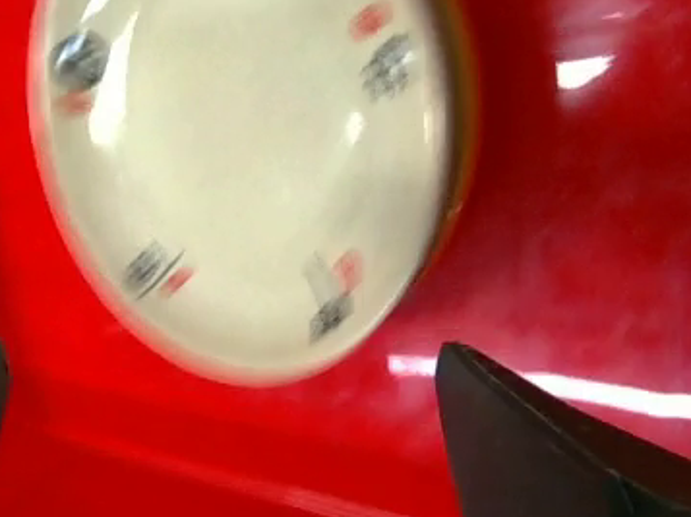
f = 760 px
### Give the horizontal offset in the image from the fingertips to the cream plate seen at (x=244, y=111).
0.4 cm right.

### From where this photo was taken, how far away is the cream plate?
22.4 cm.

